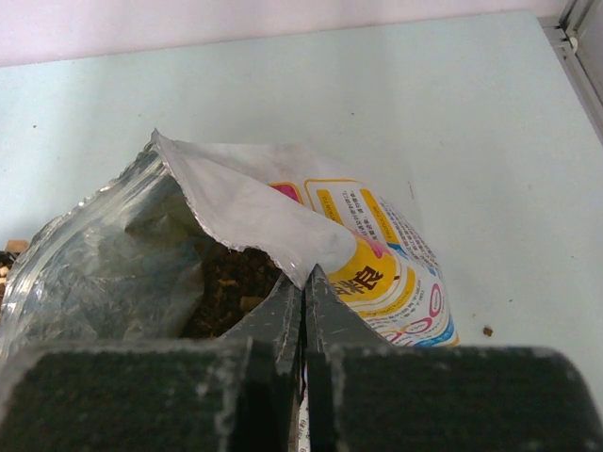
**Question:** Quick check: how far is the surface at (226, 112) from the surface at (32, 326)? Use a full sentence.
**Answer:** From the surface at (226, 112) to the surface at (32, 326) it is 424 millimetres.

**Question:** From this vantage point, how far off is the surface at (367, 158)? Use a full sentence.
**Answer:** Measured from the camera, the surface at (367, 158) is 522 millimetres away.

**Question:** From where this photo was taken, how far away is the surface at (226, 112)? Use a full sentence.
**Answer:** Looking through the camera, the surface at (226, 112) is about 584 millimetres away.

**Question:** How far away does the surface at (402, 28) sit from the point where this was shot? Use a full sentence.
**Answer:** From the viewpoint of this photo, the surface at (402, 28) is 639 millimetres away.

